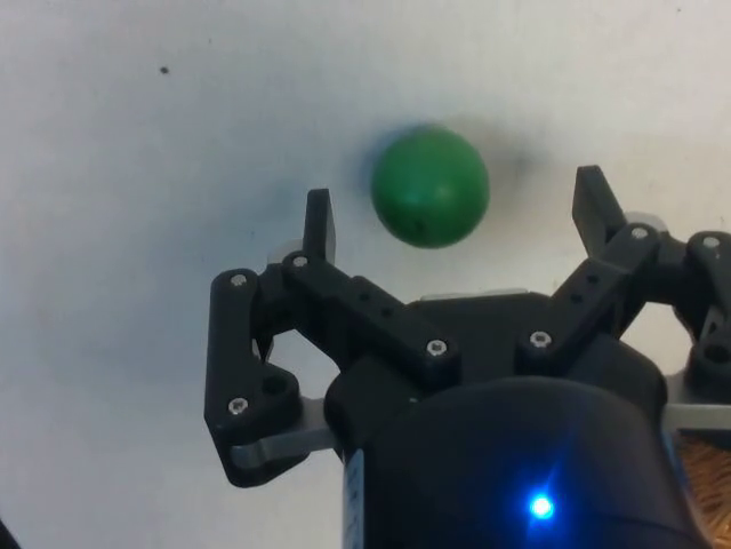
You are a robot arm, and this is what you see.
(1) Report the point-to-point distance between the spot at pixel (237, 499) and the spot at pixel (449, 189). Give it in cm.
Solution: 29.1 centimetres.
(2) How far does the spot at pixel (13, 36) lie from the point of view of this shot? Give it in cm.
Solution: 24.1 centimetres.
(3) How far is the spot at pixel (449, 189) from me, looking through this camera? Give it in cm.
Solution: 23.8 centimetres.
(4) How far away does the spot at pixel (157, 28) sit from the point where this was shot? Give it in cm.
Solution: 23.8 centimetres.
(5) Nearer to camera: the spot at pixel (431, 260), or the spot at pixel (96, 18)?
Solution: The spot at pixel (96, 18).
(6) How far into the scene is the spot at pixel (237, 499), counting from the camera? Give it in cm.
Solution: 44.7 centimetres.
